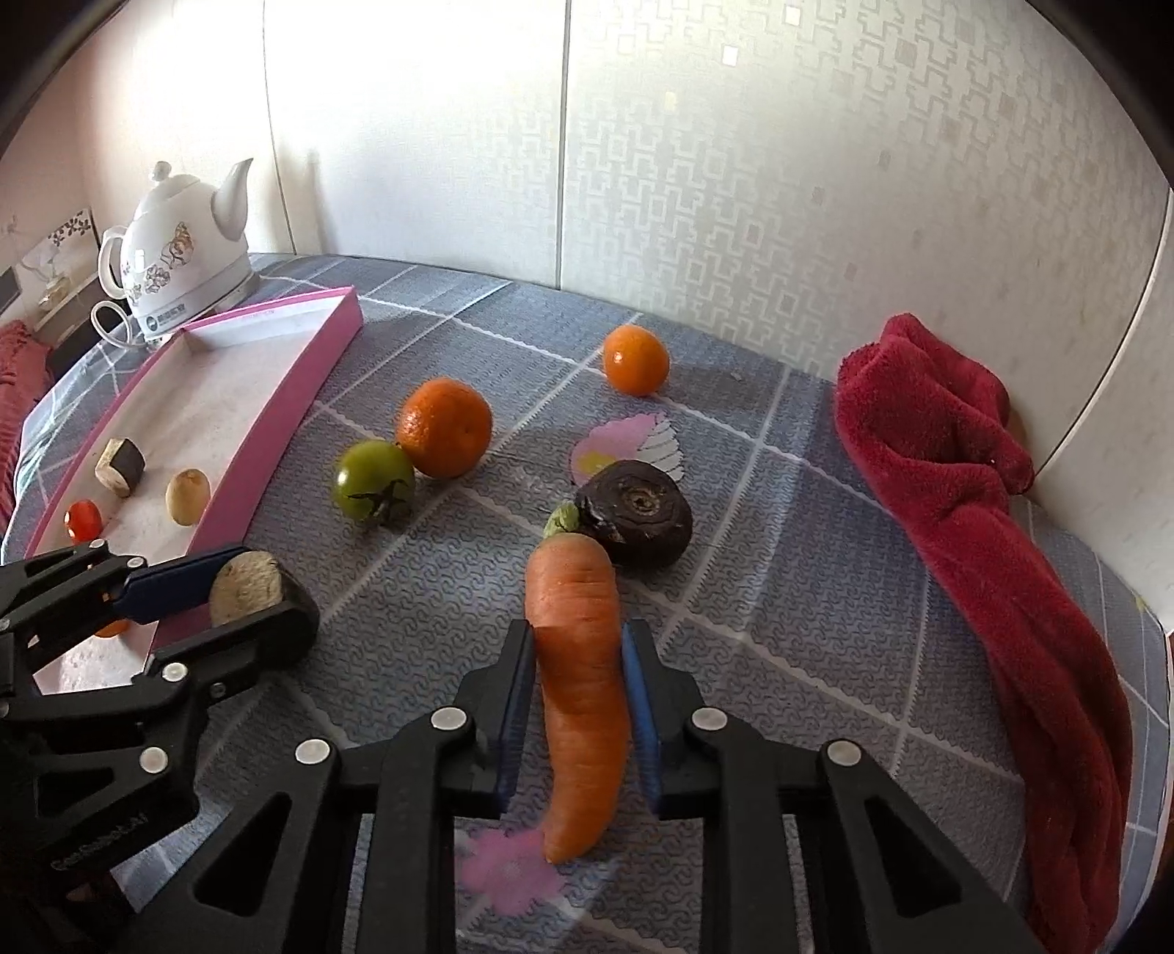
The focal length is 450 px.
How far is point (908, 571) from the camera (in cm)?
16.7
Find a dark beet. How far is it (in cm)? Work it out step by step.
Position in the image: (633, 508)
Edges: (593, 477), (681, 553)
Apparent size = sqrt((681 - 593)^2 + (553 - 477)^2) = 116 px
Physical size: about 4.2 cm
Distance from the camera = focal length * physical size / apparent size = 450 * 4.2 / 116 = 16.3 cm
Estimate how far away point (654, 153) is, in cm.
20.6
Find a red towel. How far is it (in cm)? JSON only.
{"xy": [923, 412], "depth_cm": 14.4}
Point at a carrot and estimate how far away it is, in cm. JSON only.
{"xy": [572, 601], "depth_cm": 12.1}
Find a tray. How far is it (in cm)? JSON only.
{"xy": [218, 402], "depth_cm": 22.3}
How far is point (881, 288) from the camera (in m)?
0.195
